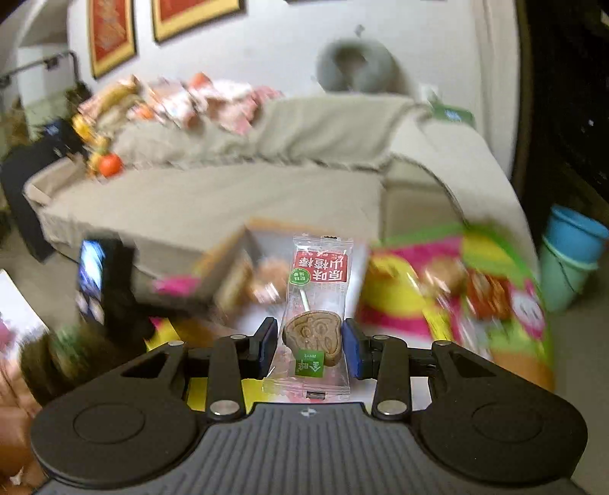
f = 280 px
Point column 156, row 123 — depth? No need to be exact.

Roughly 50 in.

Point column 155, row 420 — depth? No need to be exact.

Roughly 2 in.

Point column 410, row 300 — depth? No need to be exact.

Roughly 14 in.

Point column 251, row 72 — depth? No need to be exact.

Roughly 45 in.

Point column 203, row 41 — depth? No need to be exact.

Roughly 44 in.

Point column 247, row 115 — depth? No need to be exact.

Roughly 41 in.

